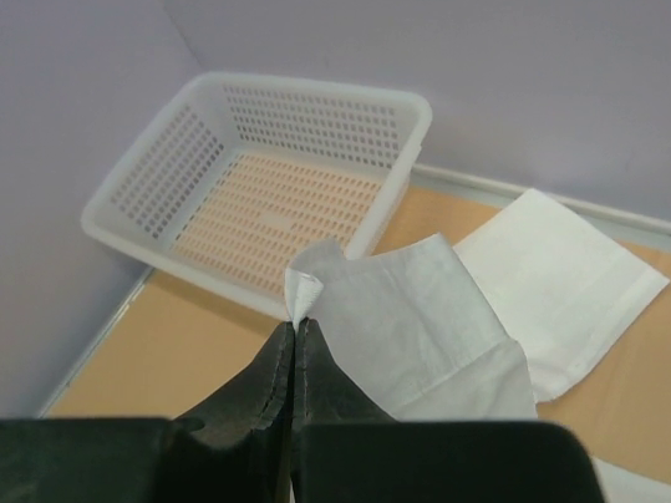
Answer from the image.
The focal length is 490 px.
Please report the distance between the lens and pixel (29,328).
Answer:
Somewhere near 56.3 cm.
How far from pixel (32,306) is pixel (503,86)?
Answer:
Best guess: 55.7 cm.
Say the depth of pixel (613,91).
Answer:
It's 38.0 cm away.
